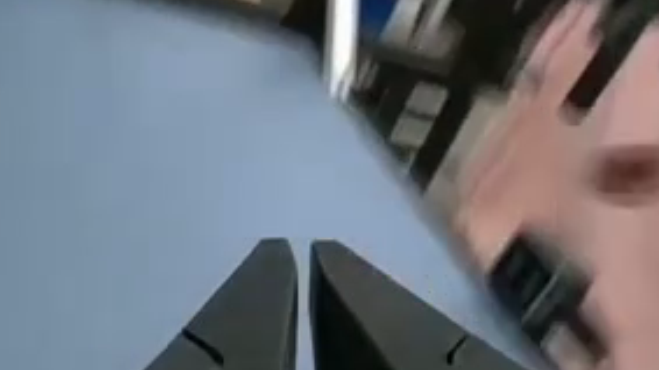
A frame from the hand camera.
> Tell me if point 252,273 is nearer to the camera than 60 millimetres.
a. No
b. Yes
a. No
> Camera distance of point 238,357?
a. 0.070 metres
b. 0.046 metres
a. 0.070 metres
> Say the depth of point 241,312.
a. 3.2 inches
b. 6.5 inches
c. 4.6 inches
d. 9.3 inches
a. 3.2 inches
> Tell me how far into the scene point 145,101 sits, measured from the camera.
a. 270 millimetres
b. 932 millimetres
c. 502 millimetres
c. 502 millimetres
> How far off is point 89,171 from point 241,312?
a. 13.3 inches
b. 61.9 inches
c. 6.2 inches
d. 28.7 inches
a. 13.3 inches
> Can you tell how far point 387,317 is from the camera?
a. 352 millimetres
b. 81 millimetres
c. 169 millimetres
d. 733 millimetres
b. 81 millimetres
